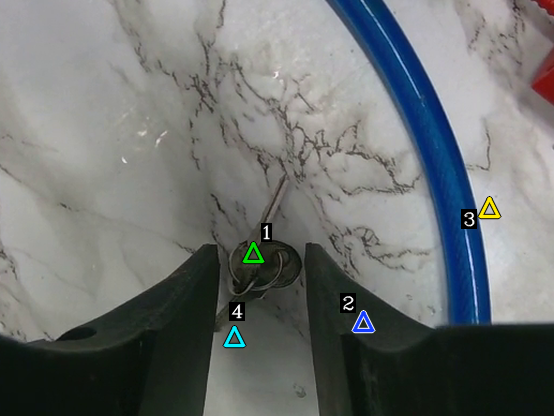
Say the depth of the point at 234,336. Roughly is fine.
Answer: 160 mm.
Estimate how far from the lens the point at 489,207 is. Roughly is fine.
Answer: 145 mm.
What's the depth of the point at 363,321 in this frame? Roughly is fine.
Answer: 81 mm.
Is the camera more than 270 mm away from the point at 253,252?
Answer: No.
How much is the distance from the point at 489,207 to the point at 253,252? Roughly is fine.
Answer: 84 mm.
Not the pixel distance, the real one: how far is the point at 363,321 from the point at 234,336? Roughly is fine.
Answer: 89 mm.
